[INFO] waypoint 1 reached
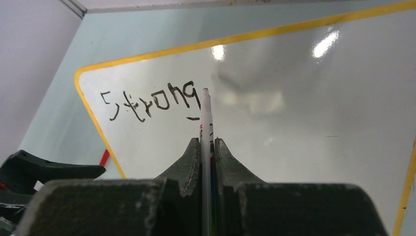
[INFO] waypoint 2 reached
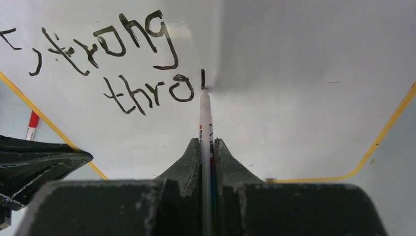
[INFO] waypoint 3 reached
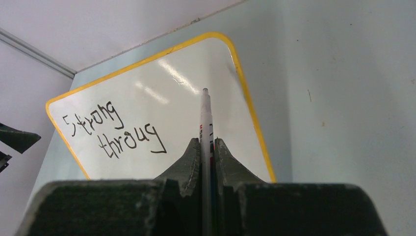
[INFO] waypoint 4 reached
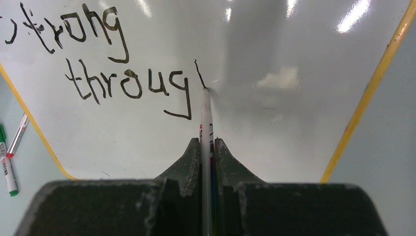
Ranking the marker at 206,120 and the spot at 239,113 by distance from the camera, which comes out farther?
The spot at 239,113

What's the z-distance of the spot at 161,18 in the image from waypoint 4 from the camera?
15.3 centimeters

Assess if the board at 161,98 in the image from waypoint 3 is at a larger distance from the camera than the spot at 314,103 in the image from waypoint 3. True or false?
False

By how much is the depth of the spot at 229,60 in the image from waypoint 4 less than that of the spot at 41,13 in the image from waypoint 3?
48.3 centimeters

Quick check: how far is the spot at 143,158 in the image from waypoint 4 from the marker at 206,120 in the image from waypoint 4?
13.4 centimeters

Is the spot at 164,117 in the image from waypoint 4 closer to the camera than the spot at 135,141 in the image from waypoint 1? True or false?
True

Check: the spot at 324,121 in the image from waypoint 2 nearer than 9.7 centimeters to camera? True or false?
False

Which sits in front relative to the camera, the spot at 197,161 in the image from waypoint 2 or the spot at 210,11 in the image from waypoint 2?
The spot at 197,161 in the image from waypoint 2

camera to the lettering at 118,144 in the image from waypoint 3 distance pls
33.1 centimeters

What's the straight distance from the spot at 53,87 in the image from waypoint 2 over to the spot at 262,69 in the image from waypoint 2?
18.4 centimeters

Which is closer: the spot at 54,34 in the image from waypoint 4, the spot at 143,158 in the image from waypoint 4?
The spot at 54,34 in the image from waypoint 4

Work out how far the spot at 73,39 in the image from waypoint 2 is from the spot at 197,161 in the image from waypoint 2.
13.6 centimeters

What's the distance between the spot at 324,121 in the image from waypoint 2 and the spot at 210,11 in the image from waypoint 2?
14.9 centimeters

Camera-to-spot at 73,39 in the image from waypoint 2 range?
15.5 centimeters

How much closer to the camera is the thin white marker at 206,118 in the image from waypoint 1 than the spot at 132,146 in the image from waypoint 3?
17.8 centimeters

